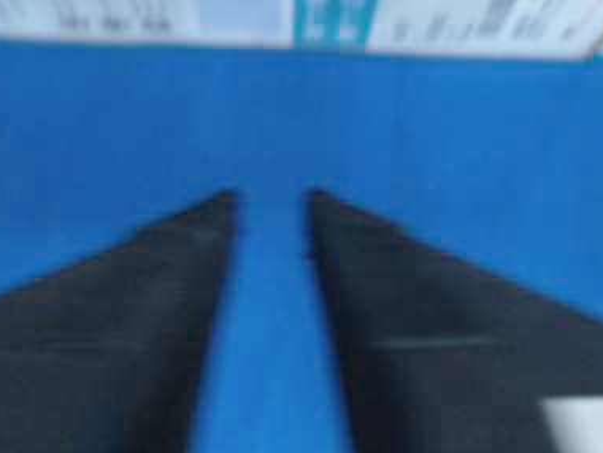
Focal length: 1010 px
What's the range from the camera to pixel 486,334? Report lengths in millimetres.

Approx. 98mm.

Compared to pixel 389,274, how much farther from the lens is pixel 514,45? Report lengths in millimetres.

Approx. 165mm.

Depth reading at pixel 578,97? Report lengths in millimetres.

Approx. 293mm.

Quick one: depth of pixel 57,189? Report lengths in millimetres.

Approx. 284mm.

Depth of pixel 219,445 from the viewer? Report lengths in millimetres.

Approx. 273mm.

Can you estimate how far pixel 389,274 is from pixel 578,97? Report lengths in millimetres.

Approx. 193mm.

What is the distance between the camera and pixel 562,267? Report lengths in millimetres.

Approx. 283mm.

